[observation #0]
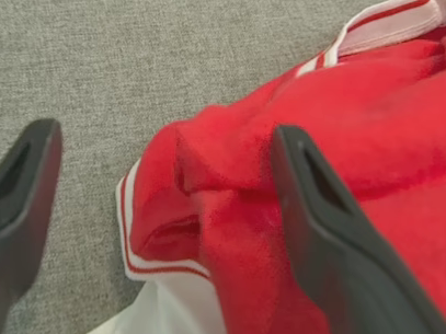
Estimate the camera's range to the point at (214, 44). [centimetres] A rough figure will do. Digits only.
21
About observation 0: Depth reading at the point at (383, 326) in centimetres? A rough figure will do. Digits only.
7
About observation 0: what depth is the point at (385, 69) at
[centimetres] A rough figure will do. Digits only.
15
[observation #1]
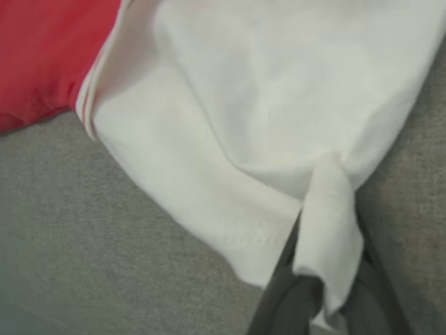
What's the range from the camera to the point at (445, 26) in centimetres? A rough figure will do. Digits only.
8
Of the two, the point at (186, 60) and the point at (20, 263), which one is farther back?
point at (20, 263)
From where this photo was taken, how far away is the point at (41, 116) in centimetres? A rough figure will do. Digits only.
24
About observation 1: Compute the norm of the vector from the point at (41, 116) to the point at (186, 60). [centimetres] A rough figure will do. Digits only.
15
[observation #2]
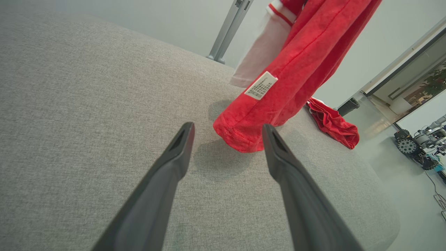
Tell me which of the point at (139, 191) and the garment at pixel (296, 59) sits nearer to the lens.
point at (139, 191)
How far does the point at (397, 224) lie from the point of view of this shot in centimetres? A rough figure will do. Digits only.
38
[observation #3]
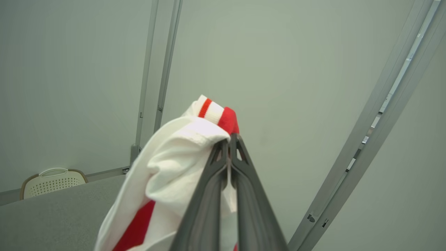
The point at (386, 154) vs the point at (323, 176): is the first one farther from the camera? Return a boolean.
false
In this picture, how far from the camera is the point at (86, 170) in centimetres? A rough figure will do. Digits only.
95
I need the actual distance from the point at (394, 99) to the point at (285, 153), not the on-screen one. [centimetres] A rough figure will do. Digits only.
30
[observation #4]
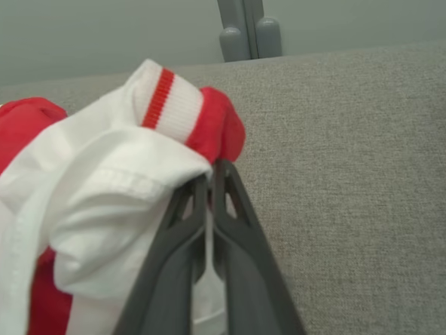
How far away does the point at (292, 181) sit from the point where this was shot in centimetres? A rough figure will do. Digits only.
21
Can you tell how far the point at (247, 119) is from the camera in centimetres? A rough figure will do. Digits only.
26
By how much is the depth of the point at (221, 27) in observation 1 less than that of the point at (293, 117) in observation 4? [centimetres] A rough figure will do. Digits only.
14
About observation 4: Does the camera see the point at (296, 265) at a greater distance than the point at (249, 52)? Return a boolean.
false
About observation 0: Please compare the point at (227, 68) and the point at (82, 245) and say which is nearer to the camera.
point at (82, 245)
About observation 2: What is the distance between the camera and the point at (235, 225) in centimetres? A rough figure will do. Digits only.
20
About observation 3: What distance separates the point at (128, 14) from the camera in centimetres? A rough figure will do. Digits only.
79
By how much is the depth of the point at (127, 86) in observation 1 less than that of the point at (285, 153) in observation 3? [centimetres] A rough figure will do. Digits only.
42
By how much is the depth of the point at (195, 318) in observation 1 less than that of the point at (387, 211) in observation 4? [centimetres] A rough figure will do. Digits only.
5
